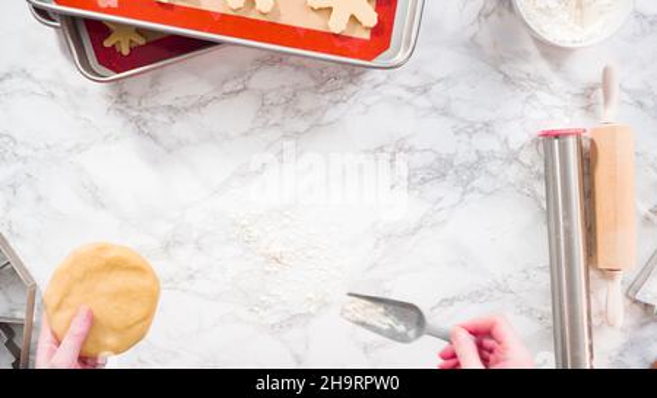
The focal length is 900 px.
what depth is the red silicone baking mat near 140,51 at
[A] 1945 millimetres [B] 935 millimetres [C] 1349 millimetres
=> [B] 935 millimetres
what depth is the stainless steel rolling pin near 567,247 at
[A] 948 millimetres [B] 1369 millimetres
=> [A] 948 millimetres
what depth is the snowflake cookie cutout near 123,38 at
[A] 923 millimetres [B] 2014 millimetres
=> [A] 923 millimetres
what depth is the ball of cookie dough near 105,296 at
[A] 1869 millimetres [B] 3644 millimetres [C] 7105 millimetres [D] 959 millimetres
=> [D] 959 millimetres
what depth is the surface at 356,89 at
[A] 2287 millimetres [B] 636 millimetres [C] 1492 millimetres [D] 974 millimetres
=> [D] 974 millimetres
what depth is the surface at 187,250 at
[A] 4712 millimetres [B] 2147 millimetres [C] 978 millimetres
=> [C] 978 millimetres
